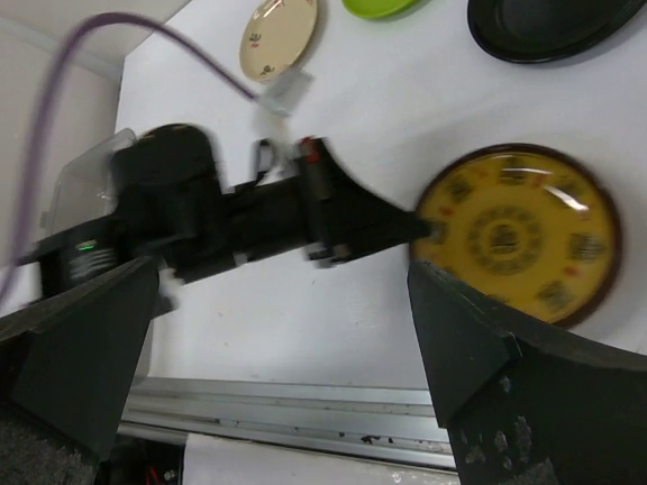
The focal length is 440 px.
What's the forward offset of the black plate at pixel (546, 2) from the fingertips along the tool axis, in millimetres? 308 mm along the approach axis.
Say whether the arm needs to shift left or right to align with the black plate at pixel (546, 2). For the black plate at pixel (546, 2), it's right.
